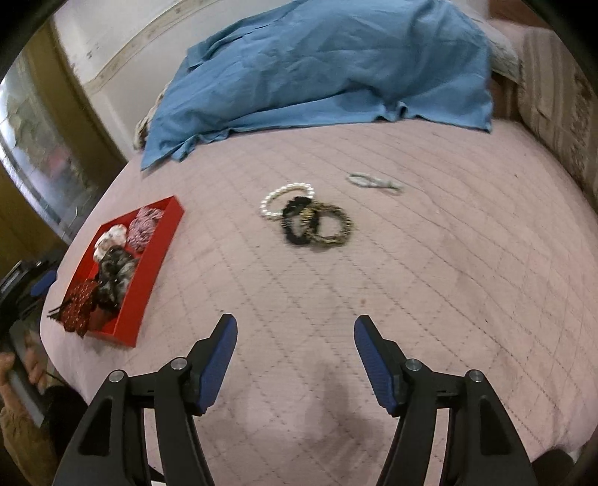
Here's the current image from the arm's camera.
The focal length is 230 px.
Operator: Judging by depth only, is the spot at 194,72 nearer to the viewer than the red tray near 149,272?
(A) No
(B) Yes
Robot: (A)
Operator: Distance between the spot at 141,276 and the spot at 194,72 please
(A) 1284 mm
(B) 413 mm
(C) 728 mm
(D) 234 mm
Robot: (C)
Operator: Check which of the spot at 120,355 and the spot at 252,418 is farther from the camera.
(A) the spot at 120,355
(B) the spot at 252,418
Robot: (A)
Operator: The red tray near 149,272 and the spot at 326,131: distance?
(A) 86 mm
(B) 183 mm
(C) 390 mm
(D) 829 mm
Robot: (C)
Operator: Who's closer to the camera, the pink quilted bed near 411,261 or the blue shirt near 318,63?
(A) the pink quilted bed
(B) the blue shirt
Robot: (A)
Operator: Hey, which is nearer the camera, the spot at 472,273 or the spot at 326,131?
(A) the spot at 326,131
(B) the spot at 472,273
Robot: (B)
